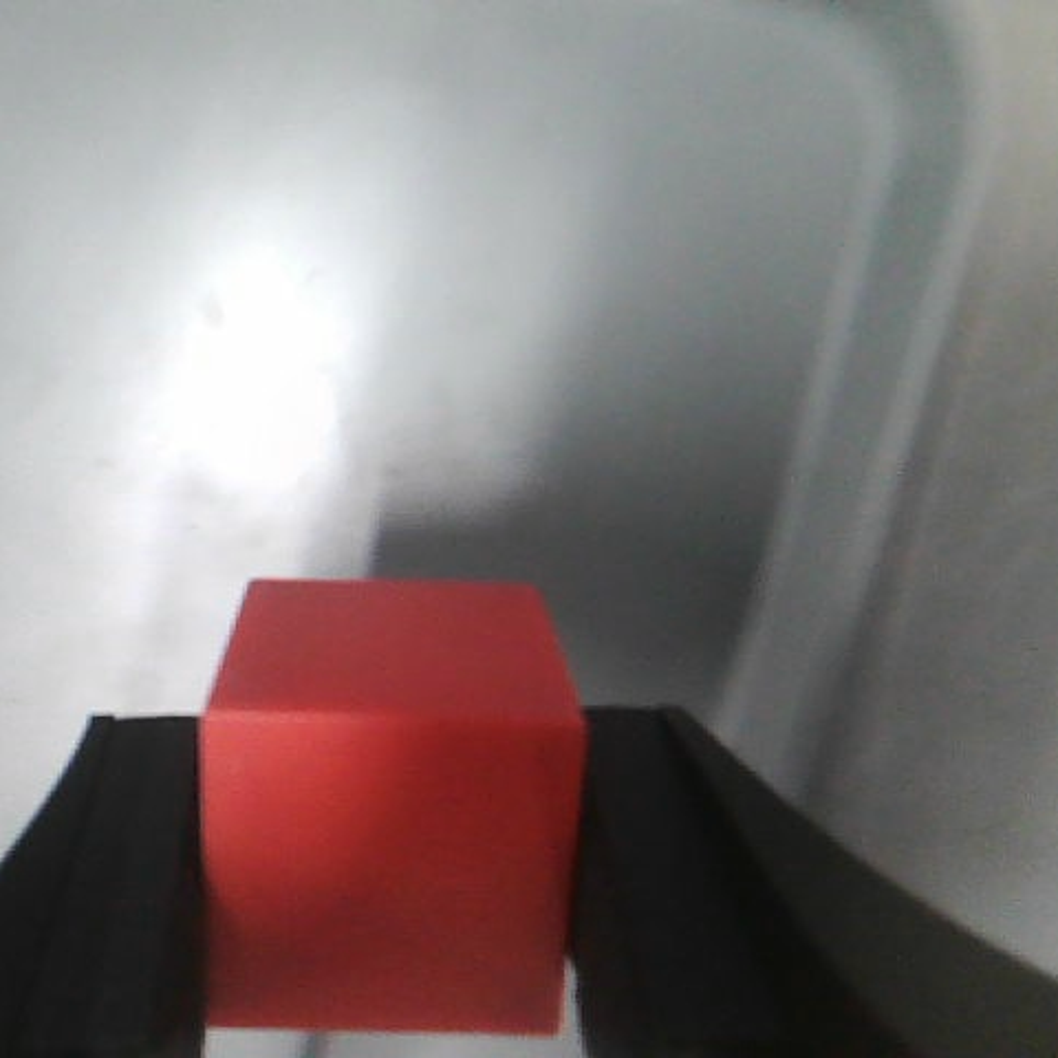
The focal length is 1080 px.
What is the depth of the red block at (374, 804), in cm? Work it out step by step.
Real size ≈ 3.5 cm
Opposite edges: (204, 801), (579, 809)
Size in pixels = √((579 - 204)² + (809 - 801)²) = 375 px
Depth = focal length · real size / size in pixels = 1080 · 3.5 / 375 = 10.1 cm
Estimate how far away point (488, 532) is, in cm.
19.6
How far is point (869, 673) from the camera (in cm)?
19.3
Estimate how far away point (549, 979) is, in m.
0.106
